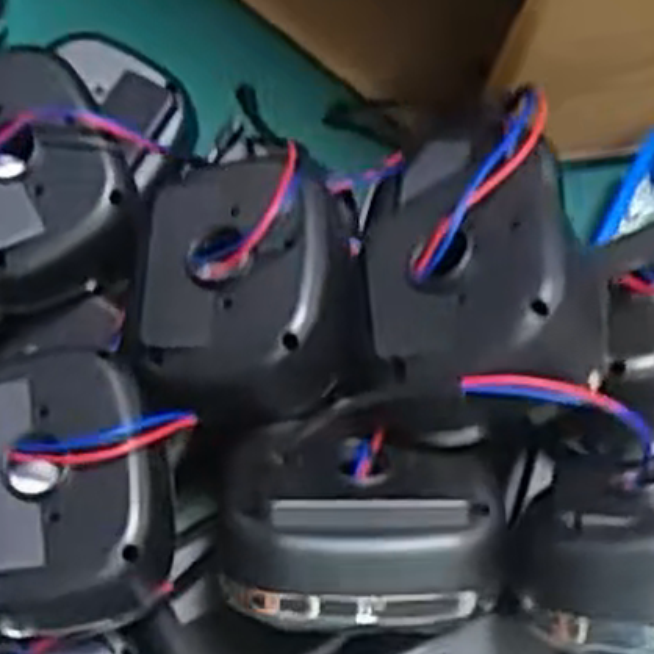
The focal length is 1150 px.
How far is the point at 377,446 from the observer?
0.481 metres

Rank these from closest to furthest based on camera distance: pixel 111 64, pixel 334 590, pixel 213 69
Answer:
1. pixel 334 590
2. pixel 111 64
3. pixel 213 69

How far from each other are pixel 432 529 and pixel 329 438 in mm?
64

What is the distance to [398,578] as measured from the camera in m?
0.433

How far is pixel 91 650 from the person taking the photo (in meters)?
0.501

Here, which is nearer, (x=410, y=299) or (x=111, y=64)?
(x=410, y=299)

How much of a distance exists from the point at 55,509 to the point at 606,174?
1.273 feet

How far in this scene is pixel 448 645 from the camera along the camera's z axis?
0.468m

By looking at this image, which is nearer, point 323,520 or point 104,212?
point 323,520

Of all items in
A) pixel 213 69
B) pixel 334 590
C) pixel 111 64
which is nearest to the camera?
pixel 334 590

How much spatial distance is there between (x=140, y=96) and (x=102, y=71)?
0.024 meters

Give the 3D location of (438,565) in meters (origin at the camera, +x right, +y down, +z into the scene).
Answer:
(0.042, 0.090, 0.435)

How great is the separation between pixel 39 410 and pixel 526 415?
200mm

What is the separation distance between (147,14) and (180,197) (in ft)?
0.812

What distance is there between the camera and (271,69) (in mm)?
722

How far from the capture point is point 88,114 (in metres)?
0.520

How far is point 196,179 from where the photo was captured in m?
0.536

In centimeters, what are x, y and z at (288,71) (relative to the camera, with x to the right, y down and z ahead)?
(-2.4, -15.7, 71.6)

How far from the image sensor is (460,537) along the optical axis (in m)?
0.441

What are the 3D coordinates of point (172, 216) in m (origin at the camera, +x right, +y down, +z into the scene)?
(-0.071, -0.050, 0.524)

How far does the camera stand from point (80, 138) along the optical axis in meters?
0.525

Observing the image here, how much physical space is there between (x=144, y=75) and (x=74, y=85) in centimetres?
8.0
